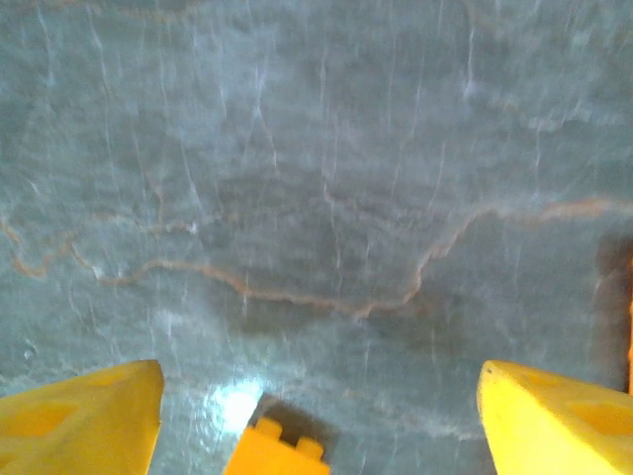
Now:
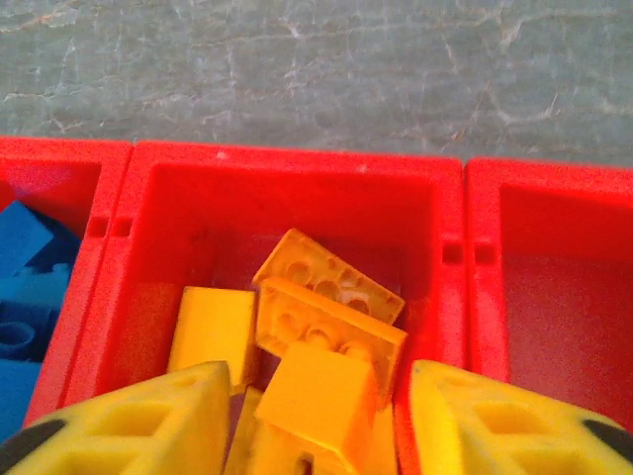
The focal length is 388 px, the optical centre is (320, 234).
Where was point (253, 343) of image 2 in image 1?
out of view
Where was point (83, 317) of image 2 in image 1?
out of view
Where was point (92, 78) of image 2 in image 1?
out of view
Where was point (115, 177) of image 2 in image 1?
out of view
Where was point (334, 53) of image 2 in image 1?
out of view
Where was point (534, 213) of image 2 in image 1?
out of view
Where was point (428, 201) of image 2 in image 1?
out of view
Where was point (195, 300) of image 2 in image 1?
out of view
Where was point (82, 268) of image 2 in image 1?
out of view
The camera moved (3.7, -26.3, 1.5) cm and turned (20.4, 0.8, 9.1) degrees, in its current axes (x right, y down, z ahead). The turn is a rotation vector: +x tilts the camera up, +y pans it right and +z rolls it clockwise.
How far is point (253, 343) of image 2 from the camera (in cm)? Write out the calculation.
Match in image 1: out of view, so can't triangulate
Depth by eye ≈ 16.8 cm
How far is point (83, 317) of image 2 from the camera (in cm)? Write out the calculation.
Match in image 1: out of view, so can't triangulate
Depth by eye ≈ 12.5 cm
